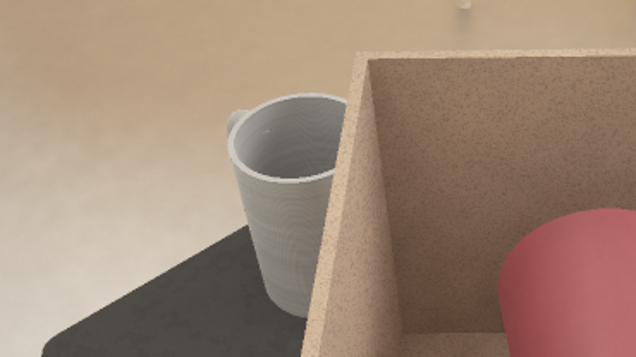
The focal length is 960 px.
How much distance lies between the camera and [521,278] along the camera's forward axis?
0.364 metres

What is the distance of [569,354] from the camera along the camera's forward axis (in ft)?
1.059

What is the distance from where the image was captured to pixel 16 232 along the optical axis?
5.449 feet

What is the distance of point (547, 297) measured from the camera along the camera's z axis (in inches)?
13.60

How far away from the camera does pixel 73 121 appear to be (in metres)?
1.878

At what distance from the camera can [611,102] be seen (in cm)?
37.3

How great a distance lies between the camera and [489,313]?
0.466m

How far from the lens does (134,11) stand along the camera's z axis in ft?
7.067

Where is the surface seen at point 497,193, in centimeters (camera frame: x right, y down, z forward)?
(7.8, 0.6, 41.3)

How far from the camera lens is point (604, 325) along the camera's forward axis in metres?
0.323
